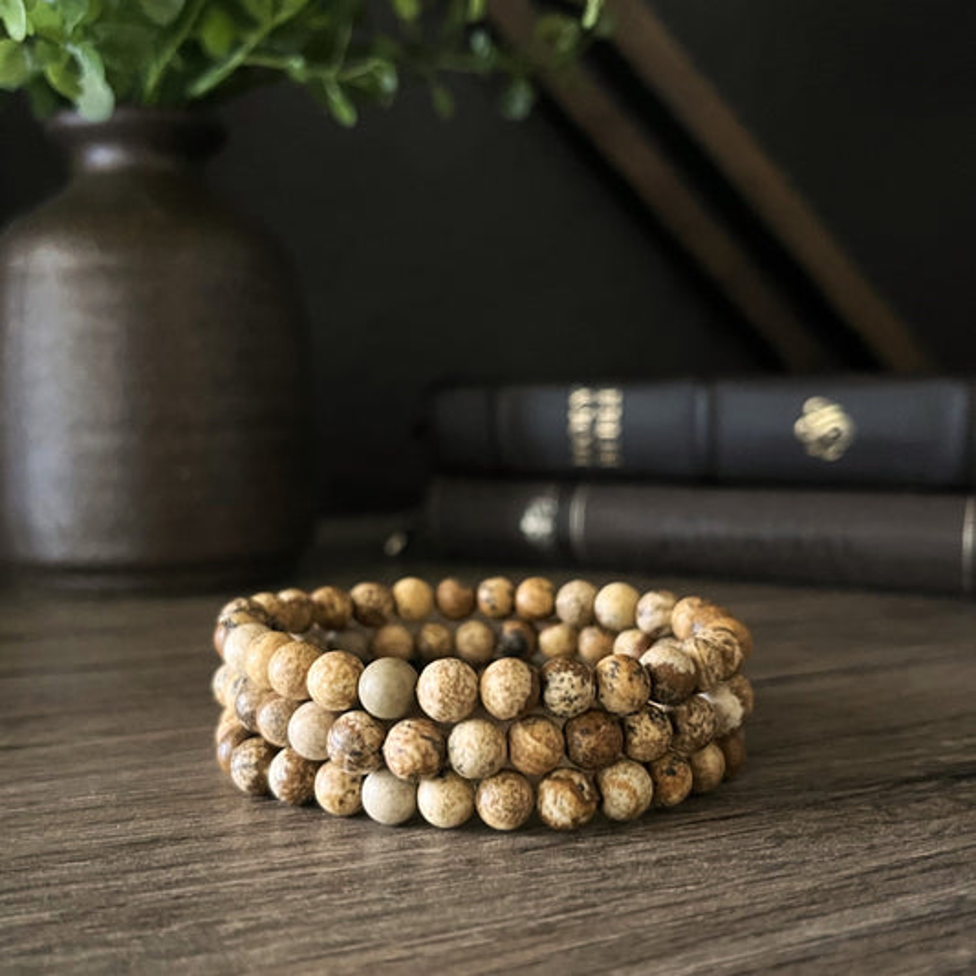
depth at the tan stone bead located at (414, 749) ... 9.3 inches
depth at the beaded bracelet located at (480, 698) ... 9.5 inches
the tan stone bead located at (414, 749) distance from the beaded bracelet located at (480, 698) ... 0.4 inches
